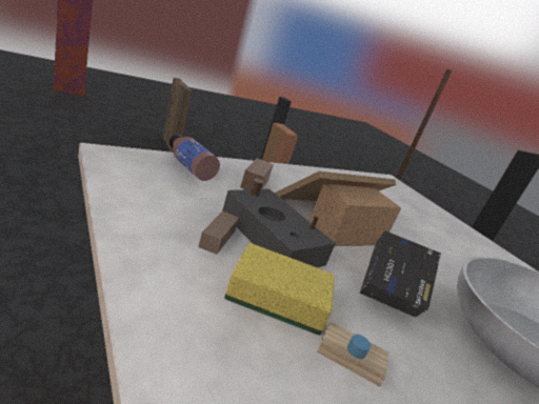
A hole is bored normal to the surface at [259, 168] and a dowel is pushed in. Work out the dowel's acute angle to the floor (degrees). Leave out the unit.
89

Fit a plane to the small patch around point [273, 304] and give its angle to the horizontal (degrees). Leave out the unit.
90

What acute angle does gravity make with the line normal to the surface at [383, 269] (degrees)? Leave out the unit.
37

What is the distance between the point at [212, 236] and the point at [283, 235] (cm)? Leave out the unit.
9.4

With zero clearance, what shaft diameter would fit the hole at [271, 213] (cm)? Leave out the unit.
4.1

